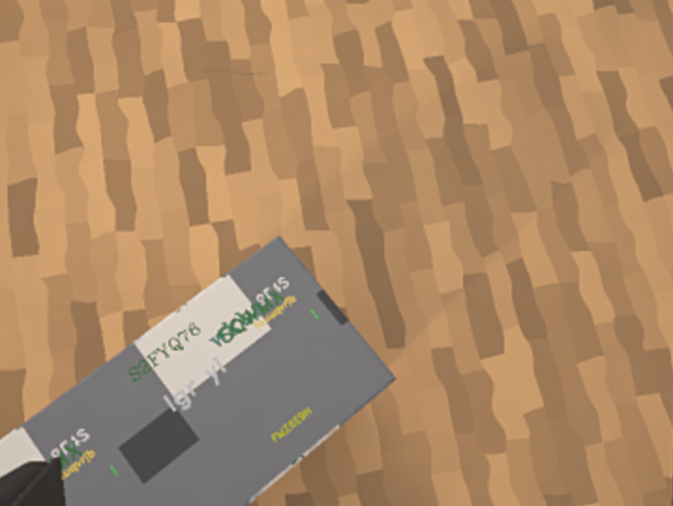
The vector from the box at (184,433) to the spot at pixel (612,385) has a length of 17cm.
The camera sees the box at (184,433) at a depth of 15cm.
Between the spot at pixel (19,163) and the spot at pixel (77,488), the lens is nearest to the spot at pixel (77,488).
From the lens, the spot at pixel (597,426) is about 23cm away.
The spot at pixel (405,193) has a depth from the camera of 25cm.
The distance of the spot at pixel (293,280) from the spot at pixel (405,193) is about 10cm.
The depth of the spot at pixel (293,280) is 16cm.
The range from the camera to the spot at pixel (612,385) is 24cm.
